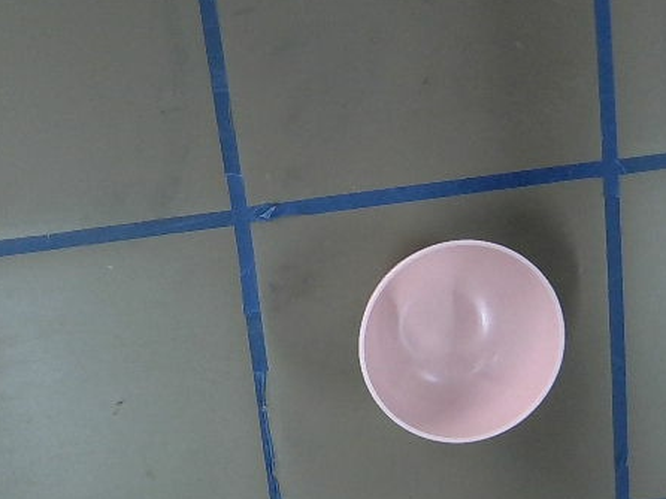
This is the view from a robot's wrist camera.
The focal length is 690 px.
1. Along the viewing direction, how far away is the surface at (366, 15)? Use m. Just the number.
0.424
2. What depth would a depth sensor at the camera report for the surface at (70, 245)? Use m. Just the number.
0.421
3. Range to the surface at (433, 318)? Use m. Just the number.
0.447
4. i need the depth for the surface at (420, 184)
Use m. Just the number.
0.439
